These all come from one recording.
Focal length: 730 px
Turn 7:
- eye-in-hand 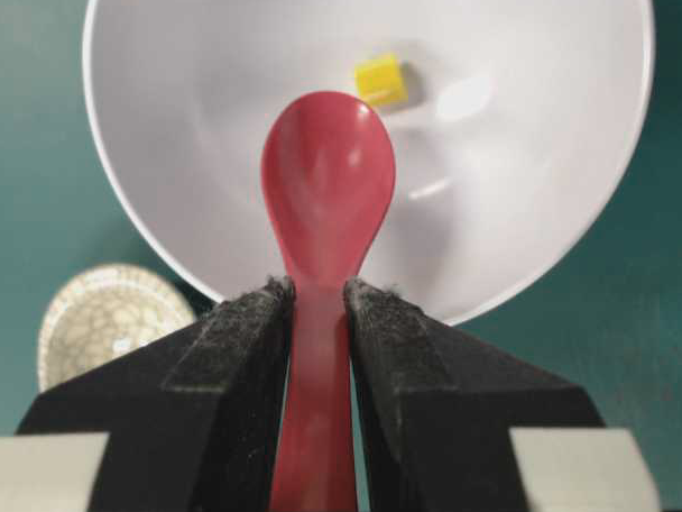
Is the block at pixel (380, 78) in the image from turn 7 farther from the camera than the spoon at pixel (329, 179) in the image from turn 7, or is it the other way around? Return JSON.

{"estimate": "block"}

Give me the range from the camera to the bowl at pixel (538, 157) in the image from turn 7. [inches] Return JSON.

{"estimate_in": 8.6}

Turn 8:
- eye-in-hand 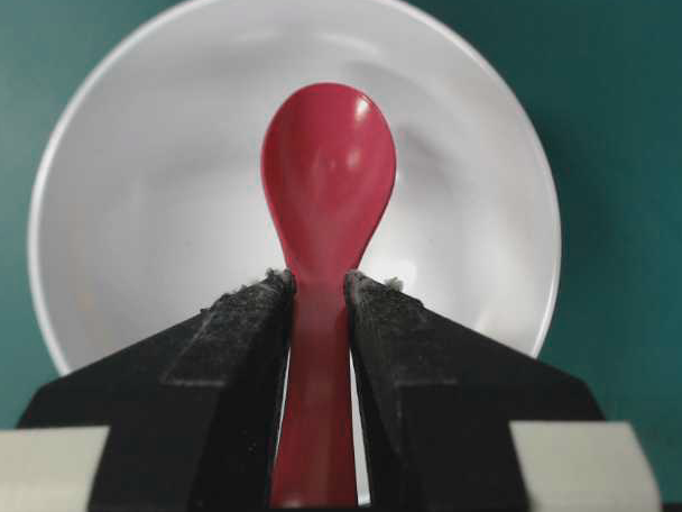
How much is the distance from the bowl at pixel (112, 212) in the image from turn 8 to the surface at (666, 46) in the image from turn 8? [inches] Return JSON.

{"estimate_in": 8.2}

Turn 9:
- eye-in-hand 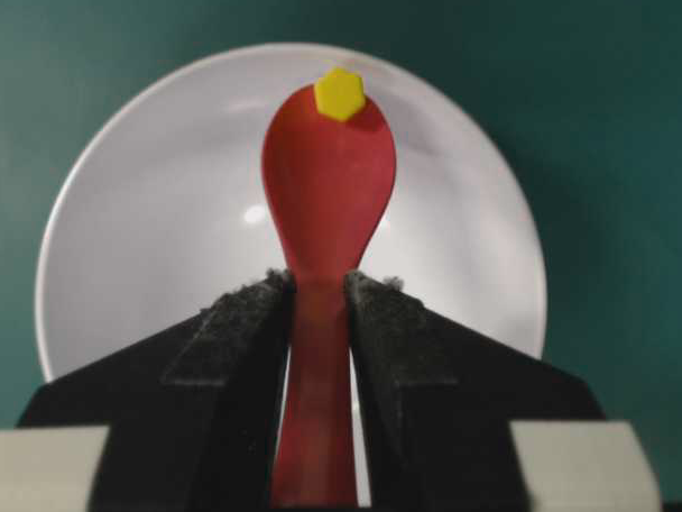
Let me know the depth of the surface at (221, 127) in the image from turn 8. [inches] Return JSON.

{"estimate_in": 10.1}

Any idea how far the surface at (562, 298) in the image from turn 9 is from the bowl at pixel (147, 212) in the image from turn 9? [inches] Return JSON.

{"estimate_in": 6.1}

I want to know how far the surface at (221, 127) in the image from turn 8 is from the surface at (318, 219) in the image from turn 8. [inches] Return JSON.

{"estimate_in": 3.8}

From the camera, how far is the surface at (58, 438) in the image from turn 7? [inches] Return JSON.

{"estimate_in": 2.9}

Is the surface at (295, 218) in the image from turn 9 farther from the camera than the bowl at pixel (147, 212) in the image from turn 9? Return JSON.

{"estimate": false}

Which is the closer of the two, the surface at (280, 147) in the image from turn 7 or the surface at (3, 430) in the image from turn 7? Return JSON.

{"estimate": "surface at (280, 147) in the image from turn 7"}

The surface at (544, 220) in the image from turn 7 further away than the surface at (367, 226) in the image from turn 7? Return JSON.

{"estimate": true}

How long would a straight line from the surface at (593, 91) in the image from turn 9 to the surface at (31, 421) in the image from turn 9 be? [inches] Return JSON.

{"estimate_in": 9.8}

